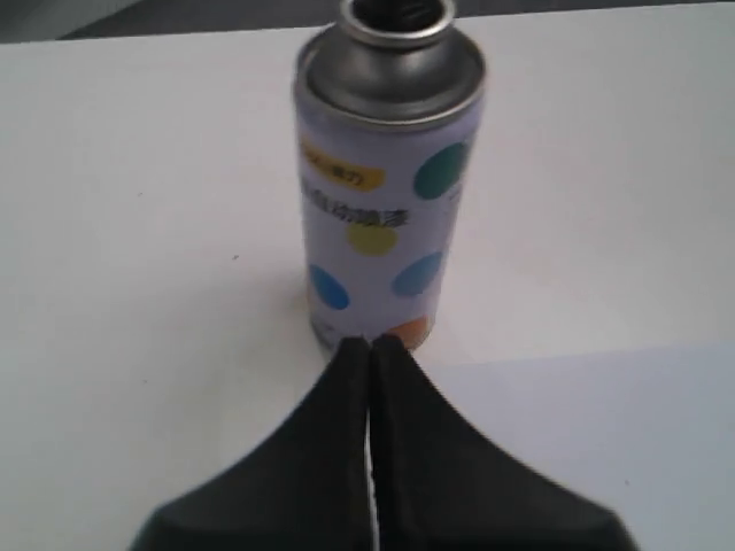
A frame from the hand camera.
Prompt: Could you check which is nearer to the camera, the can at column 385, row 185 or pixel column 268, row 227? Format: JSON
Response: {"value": "can at column 385, row 185"}

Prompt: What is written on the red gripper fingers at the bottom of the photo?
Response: The gripper fingers are black rather than red, and no writing is visible on them.

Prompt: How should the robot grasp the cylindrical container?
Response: Grip it gently around its sides, keeping it upright.

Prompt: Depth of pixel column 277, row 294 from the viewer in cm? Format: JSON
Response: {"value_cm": 27.4}

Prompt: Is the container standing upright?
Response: Yes, the container is standing upright.

